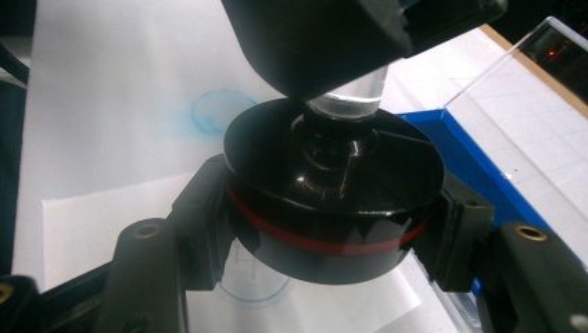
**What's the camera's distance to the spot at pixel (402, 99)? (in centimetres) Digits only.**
25.7

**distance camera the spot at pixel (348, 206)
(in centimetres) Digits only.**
6.9

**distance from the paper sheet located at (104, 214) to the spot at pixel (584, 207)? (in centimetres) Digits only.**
32.8

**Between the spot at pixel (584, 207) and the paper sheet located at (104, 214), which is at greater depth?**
spot at pixel (584, 207)

